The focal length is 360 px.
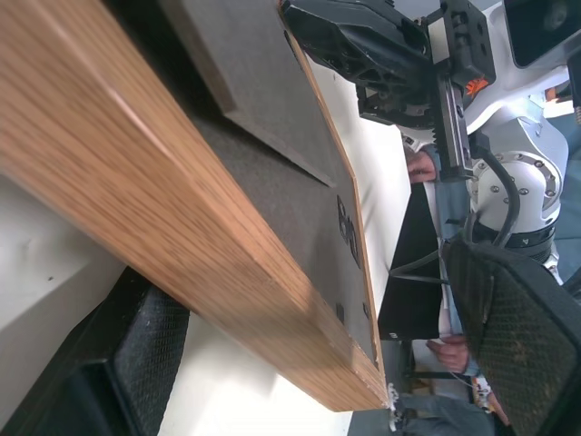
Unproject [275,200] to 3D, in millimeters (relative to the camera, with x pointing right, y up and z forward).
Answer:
(-3, 4, 78)

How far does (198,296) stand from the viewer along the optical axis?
2.61 inches

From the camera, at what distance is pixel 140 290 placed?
0.067m

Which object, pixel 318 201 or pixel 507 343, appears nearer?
pixel 507 343

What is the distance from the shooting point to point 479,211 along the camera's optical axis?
0.261 meters

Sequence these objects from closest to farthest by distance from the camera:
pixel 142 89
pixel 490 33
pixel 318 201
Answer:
pixel 142 89 < pixel 318 201 < pixel 490 33

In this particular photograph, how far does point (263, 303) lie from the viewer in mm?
68

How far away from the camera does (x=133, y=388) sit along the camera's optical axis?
0.201 feet

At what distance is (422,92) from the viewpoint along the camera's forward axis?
0.511 ft

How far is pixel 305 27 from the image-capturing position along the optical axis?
0.124 meters

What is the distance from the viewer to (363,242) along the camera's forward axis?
162mm

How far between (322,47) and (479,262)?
9.3cm

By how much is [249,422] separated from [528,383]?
0.282 feet

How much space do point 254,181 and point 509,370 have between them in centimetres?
6.3

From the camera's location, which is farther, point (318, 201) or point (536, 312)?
point (318, 201)

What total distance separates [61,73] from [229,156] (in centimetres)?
2.7

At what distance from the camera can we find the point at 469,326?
8.3 cm

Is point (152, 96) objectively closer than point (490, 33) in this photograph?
Yes

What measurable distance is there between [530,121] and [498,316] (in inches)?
8.03

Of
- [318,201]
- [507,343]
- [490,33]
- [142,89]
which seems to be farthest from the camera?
[490,33]

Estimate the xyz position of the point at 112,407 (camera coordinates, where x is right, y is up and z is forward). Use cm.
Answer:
(-3.0, -3.1, 5.9)

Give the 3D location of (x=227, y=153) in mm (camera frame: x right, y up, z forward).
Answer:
(-11, 12, 64)

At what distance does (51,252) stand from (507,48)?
0.190 metres
